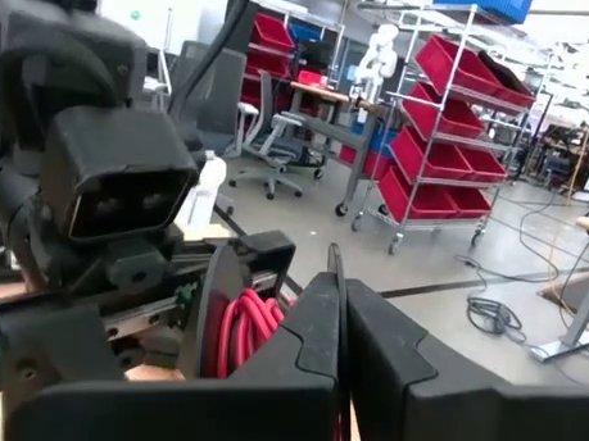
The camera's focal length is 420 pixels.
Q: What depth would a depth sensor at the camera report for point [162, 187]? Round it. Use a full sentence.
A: Seen from the camera, point [162, 187] lies at a depth of 0.2m.
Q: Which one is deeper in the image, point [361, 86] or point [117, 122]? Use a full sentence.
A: Between point [117, 122] and point [361, 86], the more distant from the lens is point [361, 86].
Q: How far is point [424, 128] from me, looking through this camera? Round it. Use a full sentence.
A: From where the picture was taken, point [424, 128] is about 2.9m away.
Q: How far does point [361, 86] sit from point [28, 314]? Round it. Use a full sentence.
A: The distance from point [28, 314] to point [361, 86] is 3.5m.
